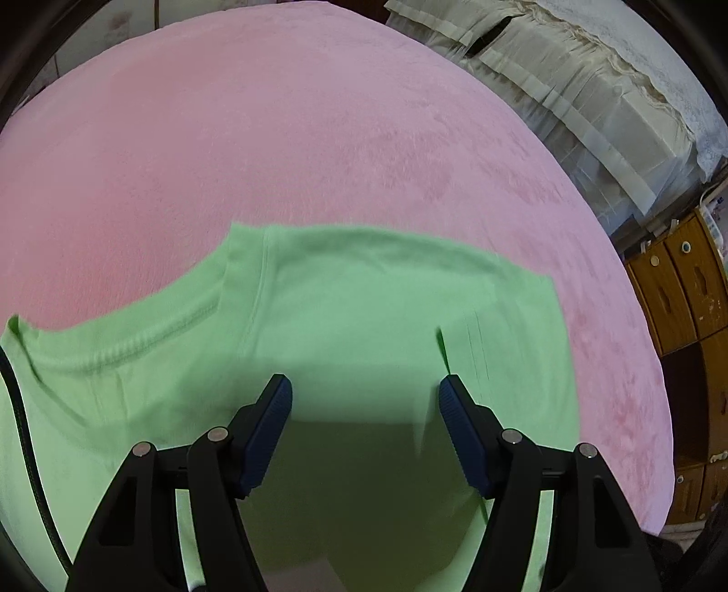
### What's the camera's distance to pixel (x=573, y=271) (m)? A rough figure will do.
0.18

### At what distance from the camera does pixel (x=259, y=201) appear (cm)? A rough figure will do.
14

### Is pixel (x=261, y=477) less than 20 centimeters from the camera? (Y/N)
Y.

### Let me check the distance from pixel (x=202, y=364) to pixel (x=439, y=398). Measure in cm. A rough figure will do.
10

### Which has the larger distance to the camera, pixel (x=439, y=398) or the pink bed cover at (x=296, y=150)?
pink bed cover at (x=296, y=150)

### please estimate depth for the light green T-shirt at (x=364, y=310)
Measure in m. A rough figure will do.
0.12

